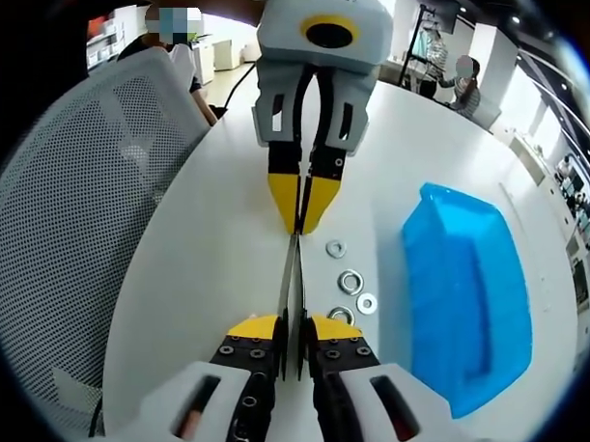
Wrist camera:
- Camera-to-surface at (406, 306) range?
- About 13.0 centimetres from the camera.
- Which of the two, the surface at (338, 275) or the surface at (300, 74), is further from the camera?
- I'd go with the surface at (338, 275).
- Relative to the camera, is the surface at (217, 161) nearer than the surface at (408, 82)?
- yes
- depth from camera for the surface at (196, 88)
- 67.2 centimetres, roughly.
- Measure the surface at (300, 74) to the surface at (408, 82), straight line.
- 238.6 centimetres or so.
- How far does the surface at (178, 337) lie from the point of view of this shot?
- Somewhere near 10.5 centimetres.
